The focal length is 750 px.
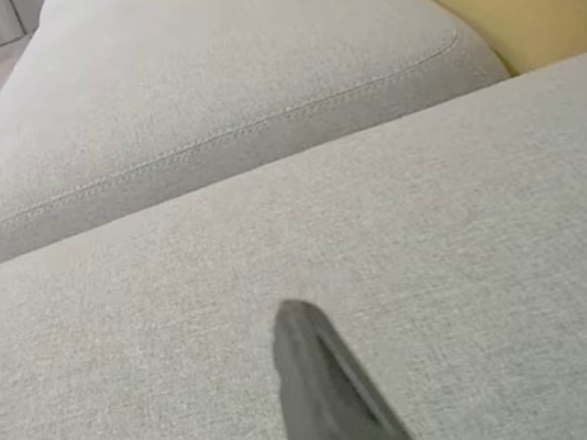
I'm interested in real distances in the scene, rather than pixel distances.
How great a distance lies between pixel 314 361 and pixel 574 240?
240 millimetres

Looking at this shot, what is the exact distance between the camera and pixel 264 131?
664 millimetres

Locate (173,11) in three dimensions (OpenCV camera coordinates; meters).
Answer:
(-0.154, -0.269, 0.970)

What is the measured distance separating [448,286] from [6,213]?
482 millimetres

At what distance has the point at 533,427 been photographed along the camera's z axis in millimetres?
242

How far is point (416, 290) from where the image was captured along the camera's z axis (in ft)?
1.015

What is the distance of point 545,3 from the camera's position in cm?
65.6

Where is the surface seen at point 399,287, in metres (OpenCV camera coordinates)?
(0.040, 0.027, 0.314)

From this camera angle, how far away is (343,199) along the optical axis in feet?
1.303

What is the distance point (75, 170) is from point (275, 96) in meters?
0.192

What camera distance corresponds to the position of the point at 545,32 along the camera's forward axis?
26.34 inches

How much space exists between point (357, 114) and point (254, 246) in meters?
0.318

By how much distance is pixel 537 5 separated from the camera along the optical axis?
662 millimetres

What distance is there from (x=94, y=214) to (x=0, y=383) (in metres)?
0.346

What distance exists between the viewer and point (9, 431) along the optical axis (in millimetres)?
291

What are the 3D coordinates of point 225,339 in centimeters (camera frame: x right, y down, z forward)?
(-2.8, 4.9, 31.0)

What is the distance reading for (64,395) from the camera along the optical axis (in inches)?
11.87
